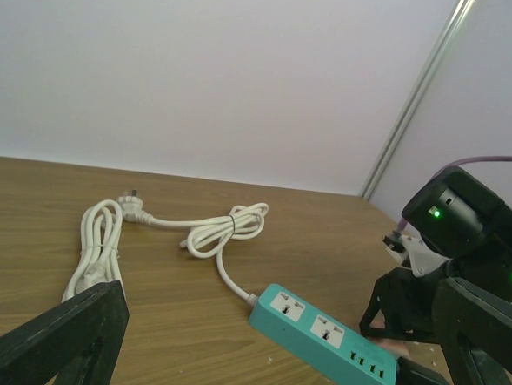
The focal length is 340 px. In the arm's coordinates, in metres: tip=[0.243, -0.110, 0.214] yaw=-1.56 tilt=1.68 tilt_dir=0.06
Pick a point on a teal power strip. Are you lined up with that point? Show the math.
Teal power strip: pixel (342, 354)
Spot straight below the gripper: below the picture
Error right in the picture: about 0.139 m
Error up in the picture: about 0.186 m
Picture right, in the arm's axes = (cos(yaw), sin(yaw)) = (cos(-1.56), sin(-1.56)) = (0.011, -1.000)
Picture up, in the arm's axes = (-sin(yaw), cos(yaw)) = (1.000, 0.011)
Move = error right * picture right + error up * picture up = 0.139 * (0.011, -1.000) + 0.186 * (1.000, 0.011) = (0.188, -0.137) m
Target = tip + move = (0.243, -0.110) + (0.188, -0.137) = (0.431, -0.247) m
Distance to move = sqrt(0.188^2 + (-0.137)^2) = 0.233 m
Lined up (within 0.02 m)? 0.233 >= 0.02, so no
